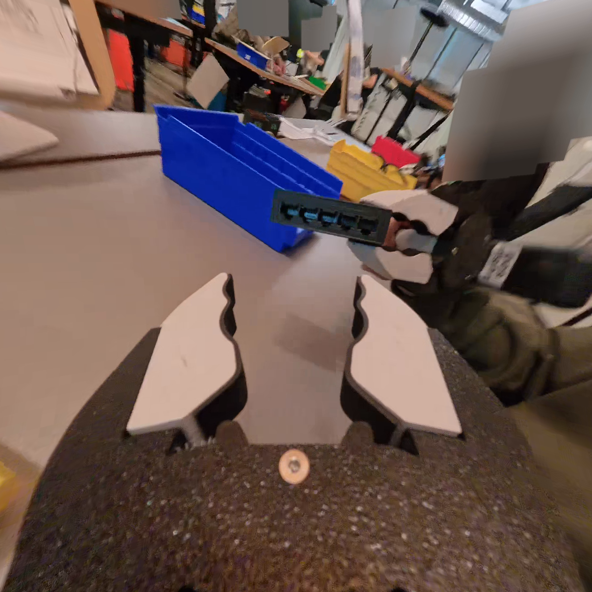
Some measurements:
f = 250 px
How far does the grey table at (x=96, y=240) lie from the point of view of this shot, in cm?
29.3 cm, roughly.
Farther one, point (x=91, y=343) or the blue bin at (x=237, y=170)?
The blue bin at (x=237, y=170) is the more distant one.
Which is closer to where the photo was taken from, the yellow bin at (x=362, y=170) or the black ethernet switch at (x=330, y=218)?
The black ethernet switch is in front.
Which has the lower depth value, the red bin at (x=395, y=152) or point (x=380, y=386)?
Point (x=380, y=386).
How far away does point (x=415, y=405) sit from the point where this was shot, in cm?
I'd estimate 6.4 cm.
